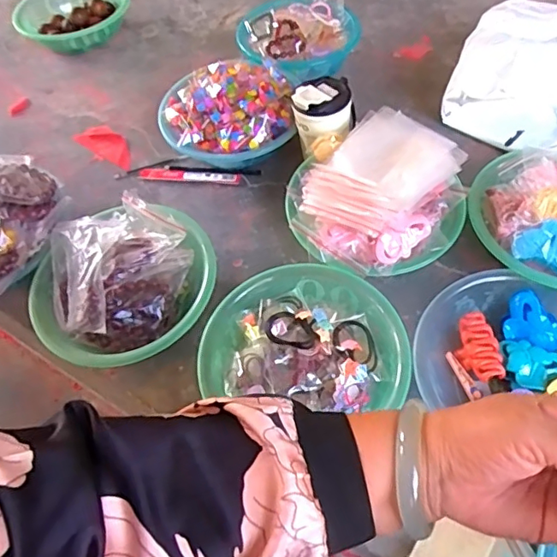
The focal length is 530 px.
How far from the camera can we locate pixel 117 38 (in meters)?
1.11

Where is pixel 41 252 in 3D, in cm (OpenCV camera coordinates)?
(-33.2, -3.8, 75.1)

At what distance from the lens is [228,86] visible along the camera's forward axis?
0.82 metres

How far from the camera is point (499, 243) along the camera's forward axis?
0.68 meters

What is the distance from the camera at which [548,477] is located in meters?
0.29

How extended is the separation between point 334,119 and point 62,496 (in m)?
0.62

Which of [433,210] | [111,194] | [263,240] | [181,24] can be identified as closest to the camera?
[433,210]

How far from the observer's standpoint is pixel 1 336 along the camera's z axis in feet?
3.29

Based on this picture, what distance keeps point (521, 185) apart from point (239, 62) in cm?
48.3

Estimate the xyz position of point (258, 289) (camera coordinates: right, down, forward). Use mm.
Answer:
(-25, 13, 685)

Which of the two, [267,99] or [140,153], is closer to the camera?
[267,99]

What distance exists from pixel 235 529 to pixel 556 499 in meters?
0.17

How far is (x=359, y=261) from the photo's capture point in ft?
2.25

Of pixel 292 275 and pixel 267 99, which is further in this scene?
pixel 267 99

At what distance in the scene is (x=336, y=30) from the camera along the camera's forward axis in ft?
3.12

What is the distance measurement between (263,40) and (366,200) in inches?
19.10

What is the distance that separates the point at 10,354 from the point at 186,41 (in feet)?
2.37

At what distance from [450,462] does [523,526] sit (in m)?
0.05

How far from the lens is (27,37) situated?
1.14 meters

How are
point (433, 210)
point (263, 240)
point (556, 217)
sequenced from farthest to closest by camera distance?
1. point (263, 240)
2. point (433, 210)
3. point (556, 217)

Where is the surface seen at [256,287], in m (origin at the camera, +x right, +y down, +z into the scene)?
(-0.028, 0.010, 0.681)

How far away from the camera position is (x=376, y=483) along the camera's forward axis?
0.31m

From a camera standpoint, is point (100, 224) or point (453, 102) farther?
point (453, 102)
